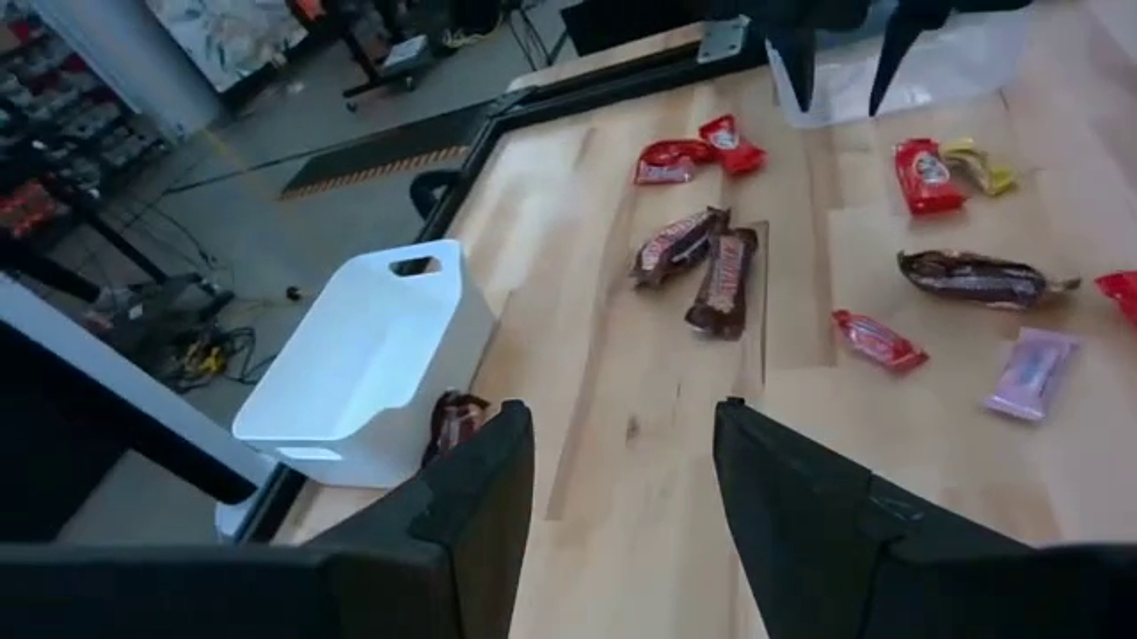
<question>More than 1.1 centimeters wide: is that true of the brown-wrapped candy @ x=953, y=274?</question>
<answer>yes</answer>
